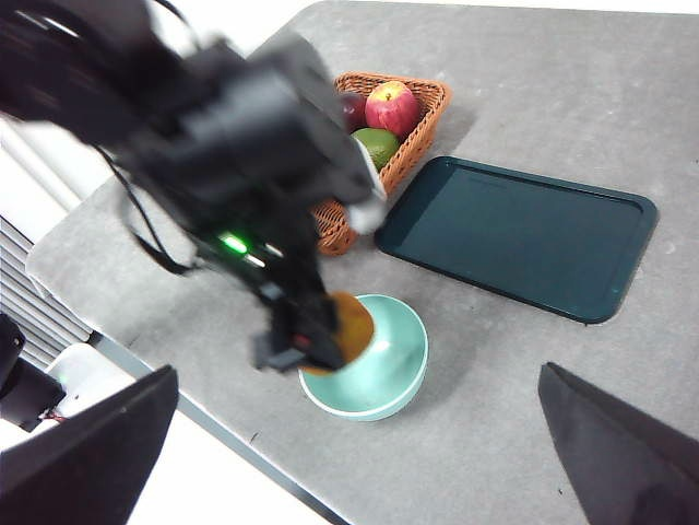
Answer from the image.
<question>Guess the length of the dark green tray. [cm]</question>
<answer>26.7 cm</answer>
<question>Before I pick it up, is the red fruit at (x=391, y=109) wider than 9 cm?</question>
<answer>no</answer>
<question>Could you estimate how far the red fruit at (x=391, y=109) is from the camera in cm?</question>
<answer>61.5 cm</answer>
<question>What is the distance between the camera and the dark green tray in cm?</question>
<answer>51.0 cm</answer>
